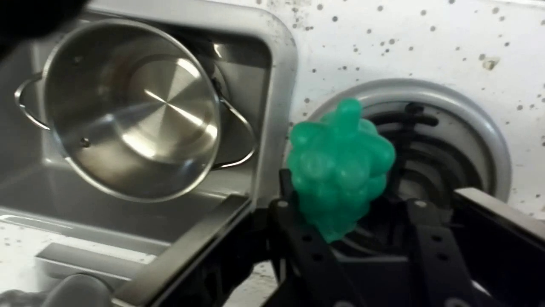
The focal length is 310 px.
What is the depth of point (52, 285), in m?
0.25
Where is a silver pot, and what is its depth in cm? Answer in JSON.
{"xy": [135, 102], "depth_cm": 27.6}
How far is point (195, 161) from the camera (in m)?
0.26
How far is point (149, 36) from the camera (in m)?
0.22
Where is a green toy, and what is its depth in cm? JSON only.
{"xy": [341, 157], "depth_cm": 12.6}
